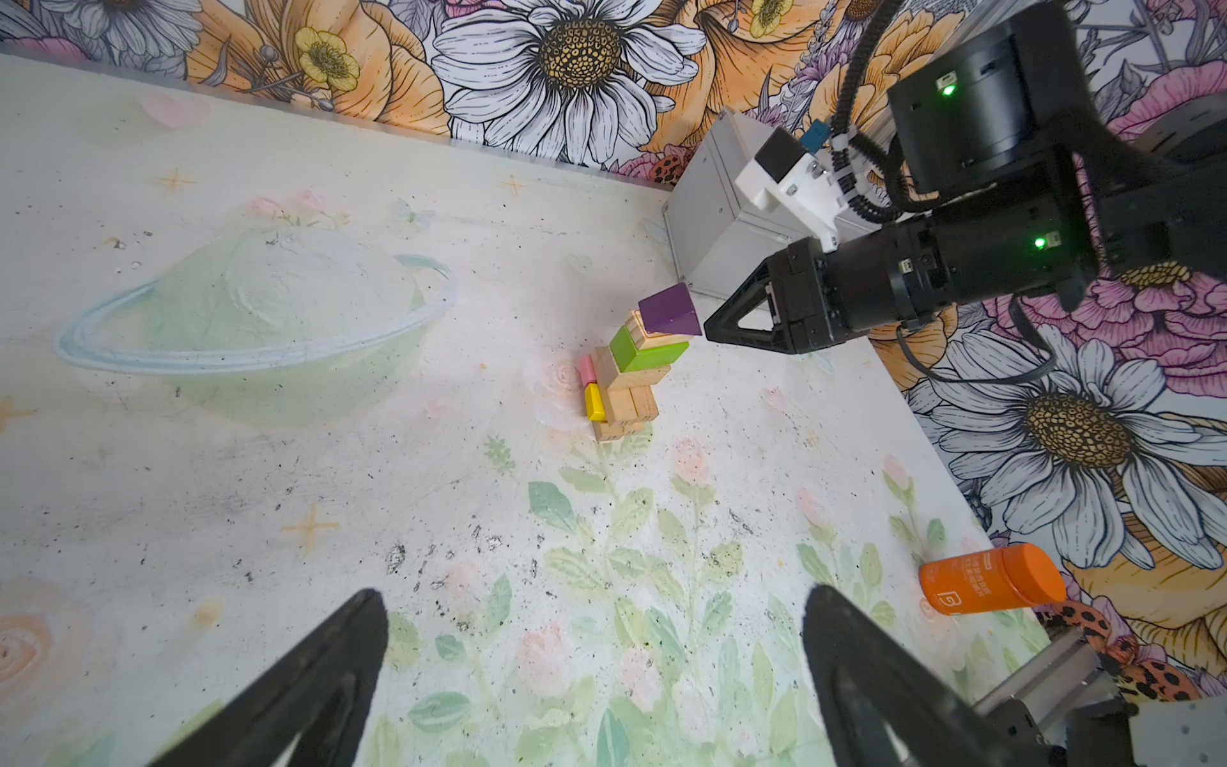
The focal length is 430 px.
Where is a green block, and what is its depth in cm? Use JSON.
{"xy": [632, 358], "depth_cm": 36.3}
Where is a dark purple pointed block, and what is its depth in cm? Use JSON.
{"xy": [666, 310], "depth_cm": 35.1}
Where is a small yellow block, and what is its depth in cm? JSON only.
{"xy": [594, 403], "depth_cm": 40.7}
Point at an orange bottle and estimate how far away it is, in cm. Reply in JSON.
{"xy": [999, 579], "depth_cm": 43.2}
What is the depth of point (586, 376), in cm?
42.4
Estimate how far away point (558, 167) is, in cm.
64.4
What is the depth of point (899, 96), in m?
0.22
